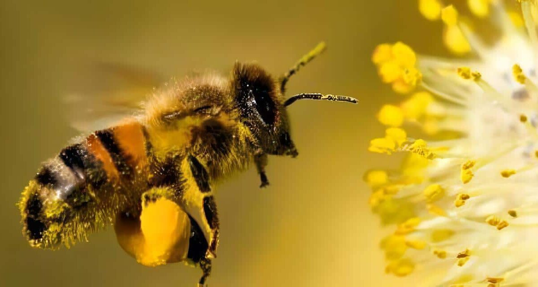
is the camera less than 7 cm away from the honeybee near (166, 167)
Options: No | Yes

Yes

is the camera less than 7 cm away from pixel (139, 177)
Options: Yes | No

Yes

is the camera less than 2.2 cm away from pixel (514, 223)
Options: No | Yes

No

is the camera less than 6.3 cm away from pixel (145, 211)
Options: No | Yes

Yes

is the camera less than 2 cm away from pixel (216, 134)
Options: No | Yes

No

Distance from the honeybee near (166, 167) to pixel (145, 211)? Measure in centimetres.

0.2 cm

